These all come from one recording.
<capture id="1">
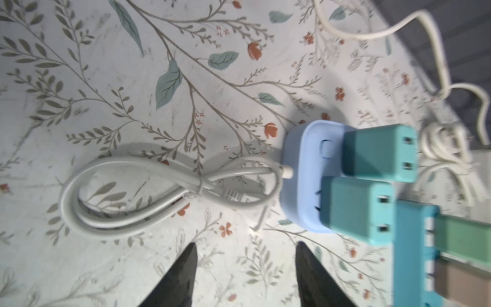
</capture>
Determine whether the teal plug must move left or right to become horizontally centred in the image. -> left
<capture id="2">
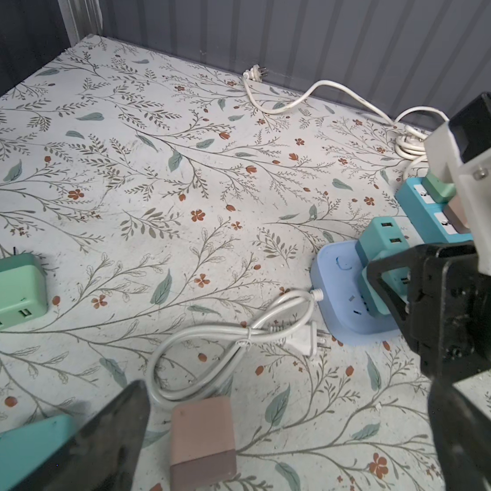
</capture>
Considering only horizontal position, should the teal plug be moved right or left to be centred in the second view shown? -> right
